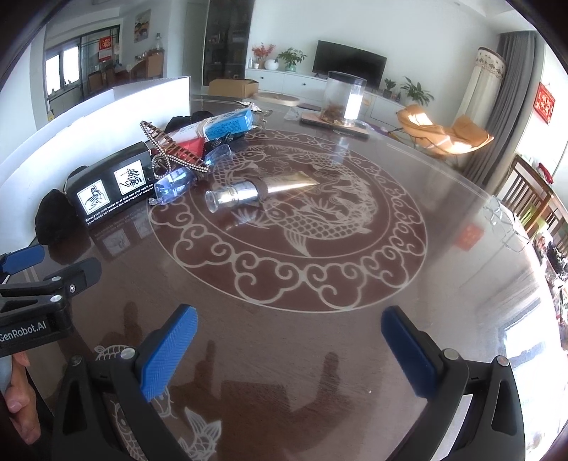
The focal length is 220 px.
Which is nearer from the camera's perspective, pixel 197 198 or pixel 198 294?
pixel 198 294

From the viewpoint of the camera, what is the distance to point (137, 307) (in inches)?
5.25

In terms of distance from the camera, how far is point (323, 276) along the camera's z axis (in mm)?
178

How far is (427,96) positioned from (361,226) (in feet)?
9.43

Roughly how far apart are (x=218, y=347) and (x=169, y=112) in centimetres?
41.5

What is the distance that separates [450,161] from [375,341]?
2744 mm

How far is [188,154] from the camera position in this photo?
21.9cm

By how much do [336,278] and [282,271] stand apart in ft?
0.15

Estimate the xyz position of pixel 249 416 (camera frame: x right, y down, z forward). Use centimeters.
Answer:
(-2.4, 10.6, 10.2)

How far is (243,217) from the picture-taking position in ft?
0.69

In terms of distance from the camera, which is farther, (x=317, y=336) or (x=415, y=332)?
(x=317, y=336)

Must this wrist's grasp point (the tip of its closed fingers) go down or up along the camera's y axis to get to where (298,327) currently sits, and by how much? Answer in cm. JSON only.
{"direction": "down", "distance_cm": 2.3}

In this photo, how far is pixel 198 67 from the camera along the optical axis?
2.90 m

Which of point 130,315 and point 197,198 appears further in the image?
point 197,198

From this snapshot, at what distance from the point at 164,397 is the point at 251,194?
18.5 centimetres

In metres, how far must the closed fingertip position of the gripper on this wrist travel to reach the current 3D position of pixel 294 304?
0.03

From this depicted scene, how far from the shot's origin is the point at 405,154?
415 millimetres

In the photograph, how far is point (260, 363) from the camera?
12.6 centimetres

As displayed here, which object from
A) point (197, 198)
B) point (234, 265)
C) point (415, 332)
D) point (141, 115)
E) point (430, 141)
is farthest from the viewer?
point (430, 141)

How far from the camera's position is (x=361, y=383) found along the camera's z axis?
0.12 metres

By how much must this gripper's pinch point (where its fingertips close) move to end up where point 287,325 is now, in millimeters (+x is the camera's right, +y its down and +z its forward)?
(-1, 21, 18)

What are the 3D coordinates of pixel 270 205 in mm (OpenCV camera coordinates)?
(-18, -40, 226)

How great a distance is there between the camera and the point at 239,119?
24.0 centimetres

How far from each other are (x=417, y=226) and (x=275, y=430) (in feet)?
0.87

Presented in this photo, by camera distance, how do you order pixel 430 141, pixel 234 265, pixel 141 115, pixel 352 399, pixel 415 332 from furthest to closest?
pixel 430 141
pixel 141 115
pixel 234 265
pixel 352 399
pixel 415 332

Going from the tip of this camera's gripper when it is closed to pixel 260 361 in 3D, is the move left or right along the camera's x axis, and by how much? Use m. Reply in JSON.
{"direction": "left", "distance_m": 0.019}

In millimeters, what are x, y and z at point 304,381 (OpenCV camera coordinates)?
(11, 89, 122)
